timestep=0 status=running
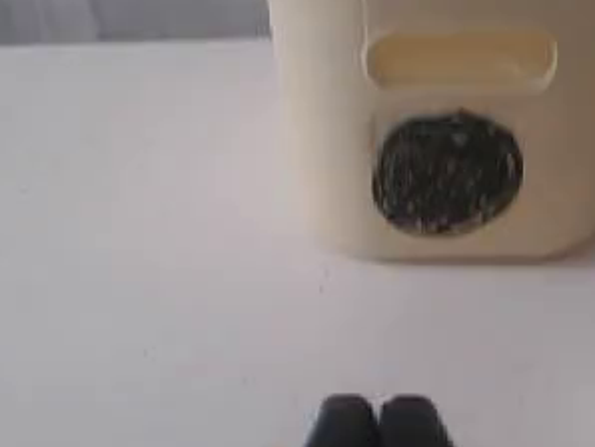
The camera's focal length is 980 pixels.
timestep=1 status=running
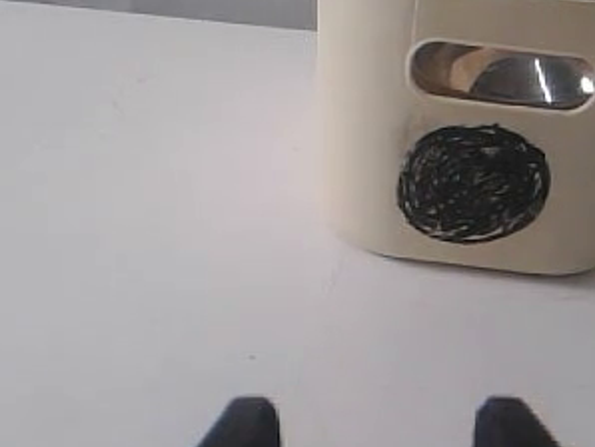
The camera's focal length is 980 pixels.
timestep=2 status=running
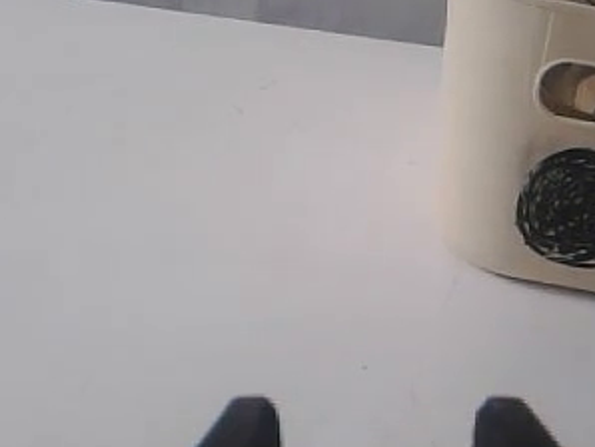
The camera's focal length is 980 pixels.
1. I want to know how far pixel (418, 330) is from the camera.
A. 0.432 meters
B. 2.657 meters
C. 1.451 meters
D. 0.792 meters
A
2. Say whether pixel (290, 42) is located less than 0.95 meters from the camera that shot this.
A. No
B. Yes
B
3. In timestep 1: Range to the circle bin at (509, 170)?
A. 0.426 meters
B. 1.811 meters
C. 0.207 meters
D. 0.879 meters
A
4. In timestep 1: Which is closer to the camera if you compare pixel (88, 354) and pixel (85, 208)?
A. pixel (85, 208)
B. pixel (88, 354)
B
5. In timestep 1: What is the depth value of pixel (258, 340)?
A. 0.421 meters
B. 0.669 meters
A
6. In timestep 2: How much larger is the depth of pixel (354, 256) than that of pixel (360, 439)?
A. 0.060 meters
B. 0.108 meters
B
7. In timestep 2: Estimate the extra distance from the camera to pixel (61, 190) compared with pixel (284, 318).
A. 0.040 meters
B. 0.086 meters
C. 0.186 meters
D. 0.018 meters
B
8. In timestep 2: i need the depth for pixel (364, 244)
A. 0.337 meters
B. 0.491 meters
B
